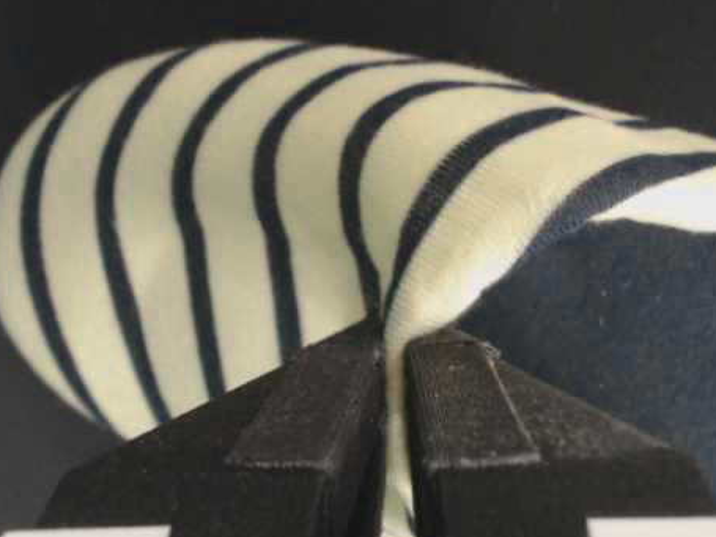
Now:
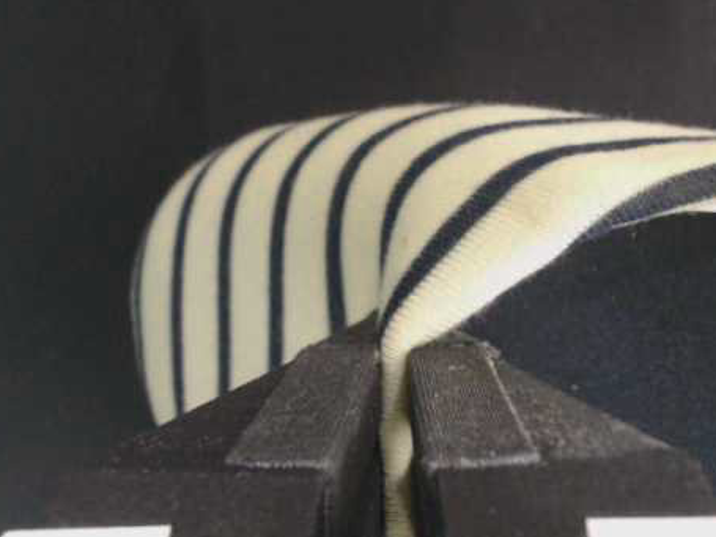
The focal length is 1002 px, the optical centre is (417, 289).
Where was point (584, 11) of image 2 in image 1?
out of view
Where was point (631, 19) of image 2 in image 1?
out of view
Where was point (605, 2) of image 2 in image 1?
out of view
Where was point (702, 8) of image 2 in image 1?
out of view
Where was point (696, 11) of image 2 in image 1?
out of view
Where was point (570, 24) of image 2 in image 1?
out of view
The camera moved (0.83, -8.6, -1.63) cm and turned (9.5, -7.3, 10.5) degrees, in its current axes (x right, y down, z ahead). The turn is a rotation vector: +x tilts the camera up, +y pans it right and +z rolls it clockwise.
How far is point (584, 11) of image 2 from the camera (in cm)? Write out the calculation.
In image 1: out of view, so can't triangulate
Depth ≈ 23.1 cm
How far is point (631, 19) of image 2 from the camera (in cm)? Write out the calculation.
In image 1: out of view, so can't triangulate
Depth ≈ 23.0 cm
